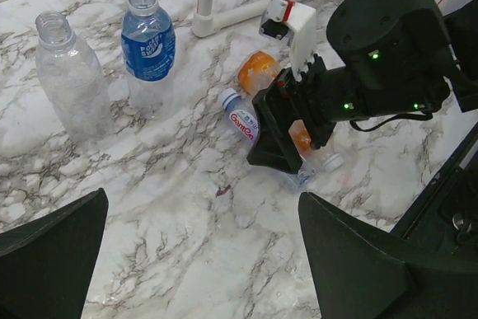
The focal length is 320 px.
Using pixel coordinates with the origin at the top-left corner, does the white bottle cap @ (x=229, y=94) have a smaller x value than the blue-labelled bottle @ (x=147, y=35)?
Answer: No
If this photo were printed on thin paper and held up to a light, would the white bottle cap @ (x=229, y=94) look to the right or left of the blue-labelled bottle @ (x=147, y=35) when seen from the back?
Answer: Left
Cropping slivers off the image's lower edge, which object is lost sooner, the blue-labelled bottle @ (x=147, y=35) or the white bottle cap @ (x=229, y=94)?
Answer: The white bottle cap
